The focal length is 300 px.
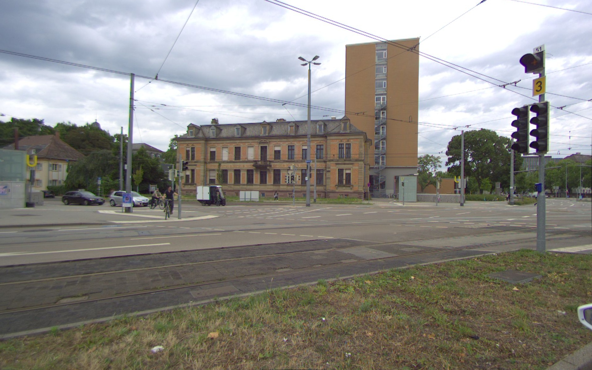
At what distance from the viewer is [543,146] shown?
266 inches

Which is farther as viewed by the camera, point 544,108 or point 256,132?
point 256,132

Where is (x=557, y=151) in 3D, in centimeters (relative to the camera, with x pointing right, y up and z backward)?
(2568, 344, -3009)

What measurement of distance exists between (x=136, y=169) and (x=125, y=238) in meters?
46.1

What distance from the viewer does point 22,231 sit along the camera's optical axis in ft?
34.2

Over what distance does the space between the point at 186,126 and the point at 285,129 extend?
1942 centimetres

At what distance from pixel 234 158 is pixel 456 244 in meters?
51.1

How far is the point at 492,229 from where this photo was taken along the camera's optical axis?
1235cm

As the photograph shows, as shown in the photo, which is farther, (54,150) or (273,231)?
(54,150)

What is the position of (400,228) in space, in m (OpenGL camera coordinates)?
(4.15, -1.59, -12.38)

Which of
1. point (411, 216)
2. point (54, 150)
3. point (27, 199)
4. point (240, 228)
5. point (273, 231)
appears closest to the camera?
point (273, 231)

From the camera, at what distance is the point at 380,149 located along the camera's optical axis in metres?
74.3

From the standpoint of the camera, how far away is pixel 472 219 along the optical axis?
658 inches

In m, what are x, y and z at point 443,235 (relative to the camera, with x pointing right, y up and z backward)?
(5.04, -1.61, -10.53)

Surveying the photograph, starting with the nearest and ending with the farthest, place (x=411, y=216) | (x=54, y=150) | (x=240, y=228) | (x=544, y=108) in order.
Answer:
(x=544, y=108) → (x=240, y=228) → (x=411, y=216) → (x=54, y=150)

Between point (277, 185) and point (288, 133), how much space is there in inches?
357

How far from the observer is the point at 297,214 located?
61.1ft

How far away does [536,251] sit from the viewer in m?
7.10

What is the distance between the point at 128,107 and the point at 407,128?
221 ft

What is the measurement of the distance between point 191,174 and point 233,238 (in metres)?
53.4

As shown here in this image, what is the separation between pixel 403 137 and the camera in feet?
247

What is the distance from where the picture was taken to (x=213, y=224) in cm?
1309

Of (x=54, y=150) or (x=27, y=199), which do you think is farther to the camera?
(x=54, y=150)
